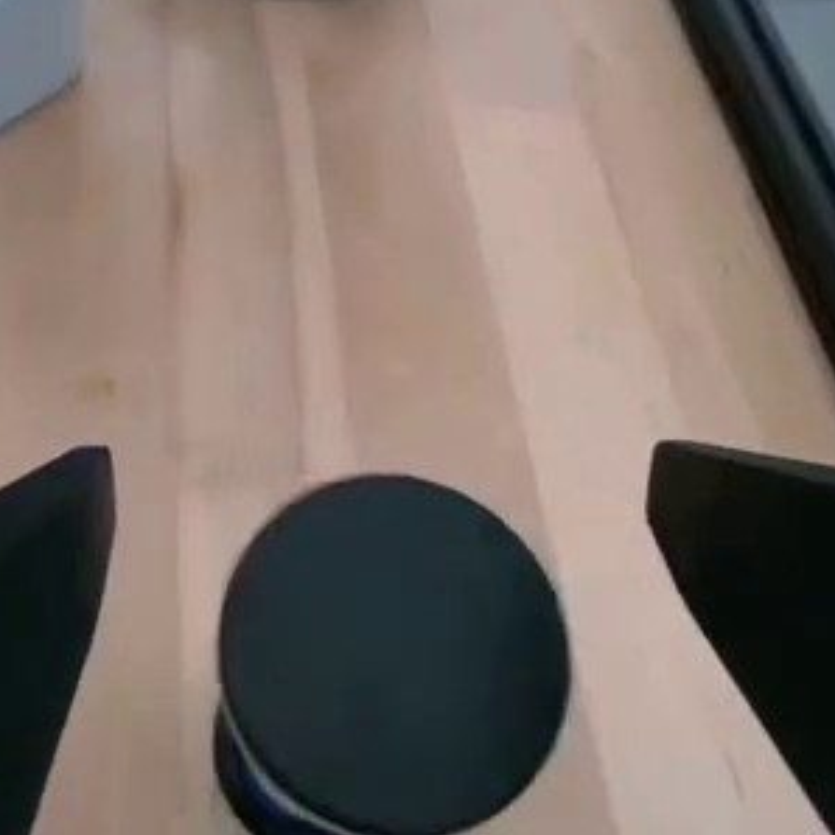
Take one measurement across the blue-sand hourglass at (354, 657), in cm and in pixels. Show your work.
Actual size ≈ 4.6 cm
Endpoints: (219, 657), (570, 657)
Size in pixels = 570 - 219 = 351 px
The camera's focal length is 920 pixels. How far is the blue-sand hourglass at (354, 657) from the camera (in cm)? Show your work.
Distance from the camera = focal length * actual size / size in pixels = 920 * 4.6 / 351 = 12.1 cm
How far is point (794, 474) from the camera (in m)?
0.083
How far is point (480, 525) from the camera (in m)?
0.128
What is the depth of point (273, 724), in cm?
11.3
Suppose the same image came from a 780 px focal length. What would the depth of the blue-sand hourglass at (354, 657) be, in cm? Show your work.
Distance from the camera = focal length * actual size / size in pixels = 780 * 4.6 / 351 = 10.2 cm
